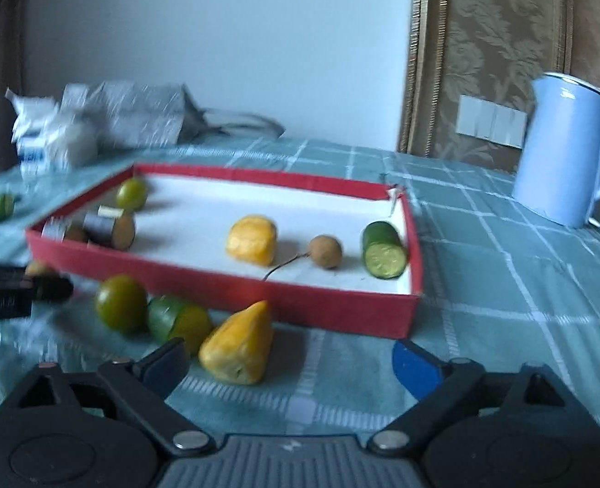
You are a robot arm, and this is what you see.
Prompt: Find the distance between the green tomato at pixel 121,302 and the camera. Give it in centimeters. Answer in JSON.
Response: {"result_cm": 18.0}

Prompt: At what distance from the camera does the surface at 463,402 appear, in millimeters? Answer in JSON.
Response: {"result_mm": 68}

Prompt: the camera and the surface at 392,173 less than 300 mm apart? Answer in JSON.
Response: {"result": false}

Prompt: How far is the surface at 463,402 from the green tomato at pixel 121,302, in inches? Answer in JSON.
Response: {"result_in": 7.2}

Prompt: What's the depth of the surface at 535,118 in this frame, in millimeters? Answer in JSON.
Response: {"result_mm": 444}

